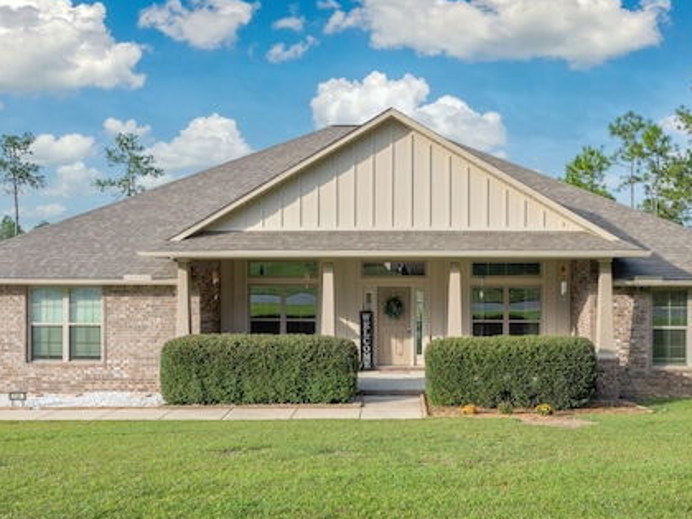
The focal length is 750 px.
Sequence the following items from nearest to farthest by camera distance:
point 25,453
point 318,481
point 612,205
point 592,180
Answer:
point 318,481, point 25,453, point 612,205, point 592,180

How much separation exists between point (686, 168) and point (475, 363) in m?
26.9

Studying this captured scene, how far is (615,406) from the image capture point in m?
13.1

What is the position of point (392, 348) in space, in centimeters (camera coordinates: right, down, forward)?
(111, 210, 1753)

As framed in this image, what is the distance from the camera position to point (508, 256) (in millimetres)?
13693

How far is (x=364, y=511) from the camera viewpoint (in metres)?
6.19

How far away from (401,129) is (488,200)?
2.24 metres

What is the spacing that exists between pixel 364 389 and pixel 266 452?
603 cm

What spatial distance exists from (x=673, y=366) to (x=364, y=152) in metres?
7.55

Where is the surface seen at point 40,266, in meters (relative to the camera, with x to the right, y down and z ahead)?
(-6.35, 0.14, 15.68)

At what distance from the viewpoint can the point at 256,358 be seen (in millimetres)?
13352

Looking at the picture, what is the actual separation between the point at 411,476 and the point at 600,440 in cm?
349

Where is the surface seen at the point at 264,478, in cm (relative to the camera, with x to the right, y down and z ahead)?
(-80, 215, 732)

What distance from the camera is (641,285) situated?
14.6 metres

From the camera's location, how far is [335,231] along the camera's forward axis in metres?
14.9

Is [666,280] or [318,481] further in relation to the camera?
[666,280]

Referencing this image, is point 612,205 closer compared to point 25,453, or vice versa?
point 25,453

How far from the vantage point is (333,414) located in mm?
12248

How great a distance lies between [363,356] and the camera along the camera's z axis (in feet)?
56.4

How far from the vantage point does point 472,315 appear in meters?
17.3

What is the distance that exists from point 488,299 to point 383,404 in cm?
514

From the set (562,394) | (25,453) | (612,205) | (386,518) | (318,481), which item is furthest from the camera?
(612,205)

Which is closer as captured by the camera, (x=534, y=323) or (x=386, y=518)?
(x=386, y=518)
